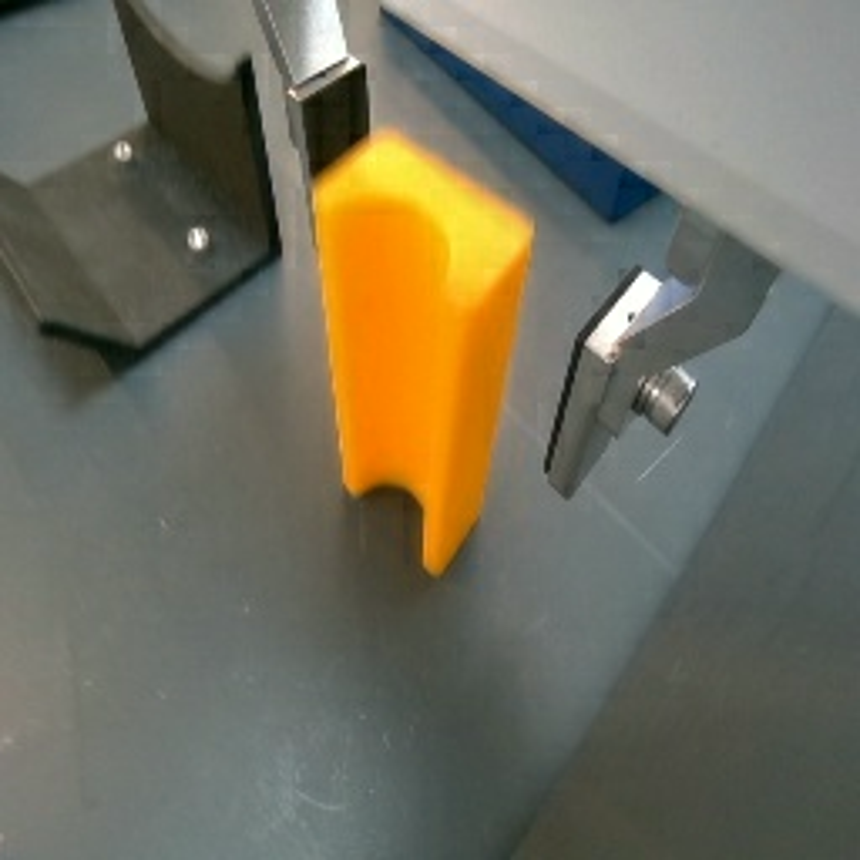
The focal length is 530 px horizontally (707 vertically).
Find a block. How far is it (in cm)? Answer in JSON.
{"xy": [421, 267], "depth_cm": 13.4}
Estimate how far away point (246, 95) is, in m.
0.211
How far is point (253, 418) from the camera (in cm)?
21.9
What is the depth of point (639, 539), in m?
0.200
